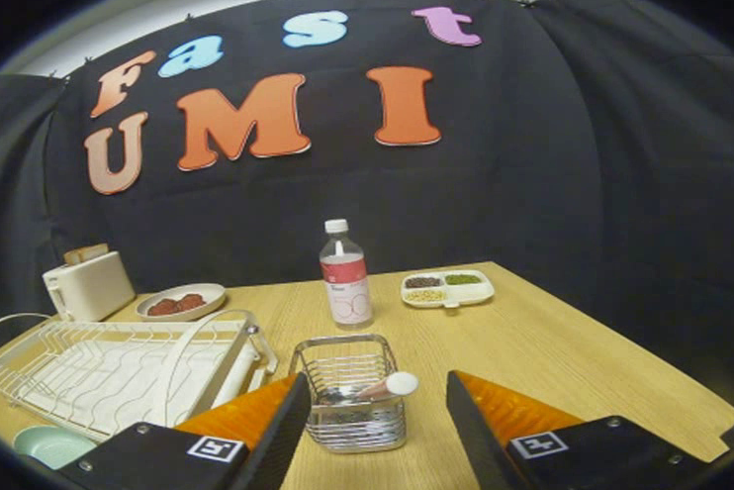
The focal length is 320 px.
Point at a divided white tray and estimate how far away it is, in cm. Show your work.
Pixel: (453, 295)
Edge pixels: (401, 288), (494, 288)
Span in the image = 494 − 401 = 93 px
Actual span ≈ 15.9 cm
Depth = focal length × actual span ÷ span in the image = 320 × 15.9 ÷ 93 = 54.7 cm
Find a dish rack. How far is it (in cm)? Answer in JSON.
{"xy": [102, 374], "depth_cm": 31.1}
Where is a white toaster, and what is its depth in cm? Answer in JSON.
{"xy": [88, 287], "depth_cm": 48.2}
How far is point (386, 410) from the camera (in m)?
0.20
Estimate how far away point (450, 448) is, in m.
0.21
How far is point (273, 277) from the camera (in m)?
0.75
